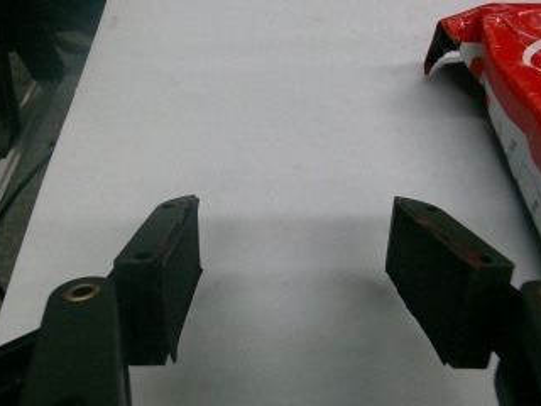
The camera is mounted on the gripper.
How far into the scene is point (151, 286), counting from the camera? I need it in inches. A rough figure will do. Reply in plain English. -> Approximately 3 in.
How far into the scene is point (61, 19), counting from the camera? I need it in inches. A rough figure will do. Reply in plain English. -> Approximately 43 in.
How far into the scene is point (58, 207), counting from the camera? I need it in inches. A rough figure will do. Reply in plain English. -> Approximately 5 in.
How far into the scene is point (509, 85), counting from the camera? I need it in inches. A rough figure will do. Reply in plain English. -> Approximately 5 in.
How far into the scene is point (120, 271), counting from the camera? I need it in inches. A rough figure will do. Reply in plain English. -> Approximately 3 in.
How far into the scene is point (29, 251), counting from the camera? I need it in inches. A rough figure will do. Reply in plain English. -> Approximately 5 in.
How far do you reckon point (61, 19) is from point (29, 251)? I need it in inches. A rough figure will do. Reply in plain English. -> Around 49 in.
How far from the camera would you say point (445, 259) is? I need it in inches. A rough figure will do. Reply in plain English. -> Depth: 3 in.
